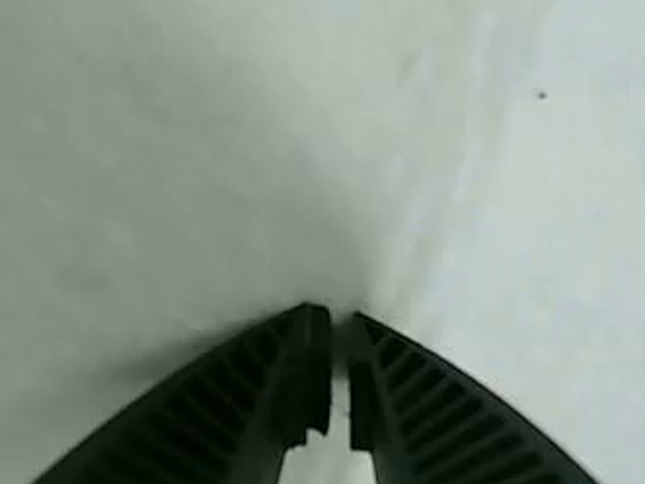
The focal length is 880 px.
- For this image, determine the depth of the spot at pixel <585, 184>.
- 0.142 metres.
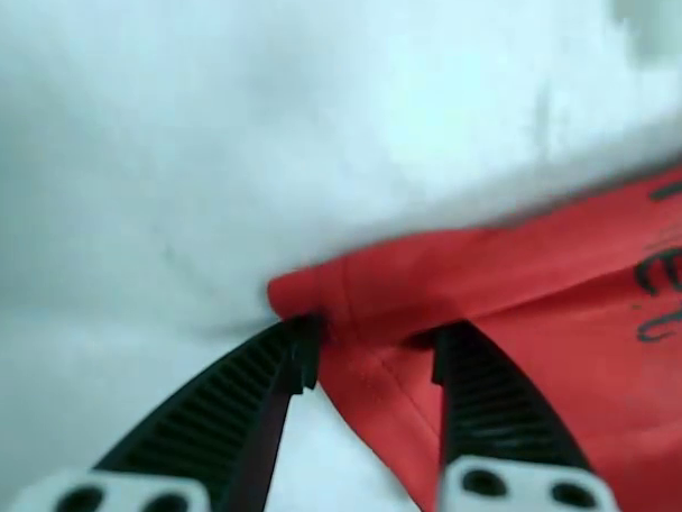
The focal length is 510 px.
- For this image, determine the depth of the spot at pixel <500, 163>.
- 0.124 metres.
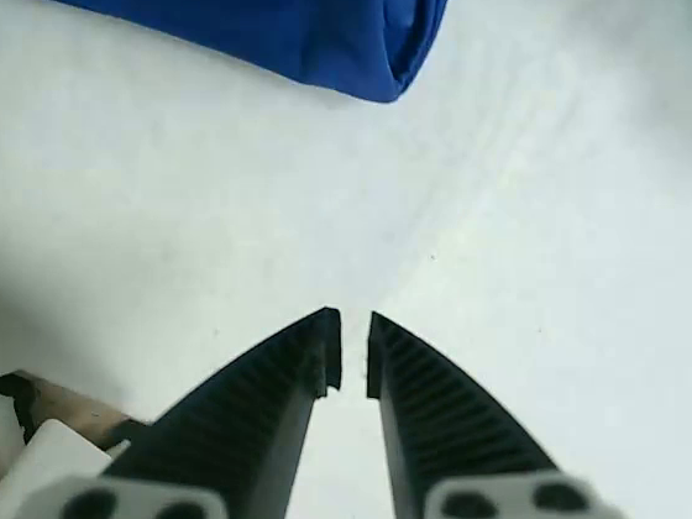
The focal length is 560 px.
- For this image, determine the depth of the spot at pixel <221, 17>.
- 0.170 metres.
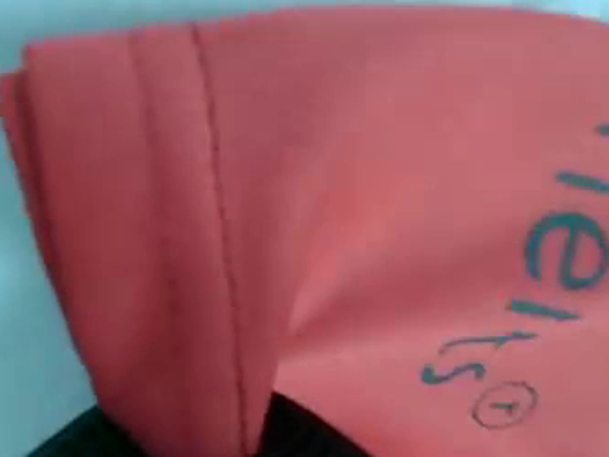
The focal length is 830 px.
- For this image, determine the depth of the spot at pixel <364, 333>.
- 0.140 metres.
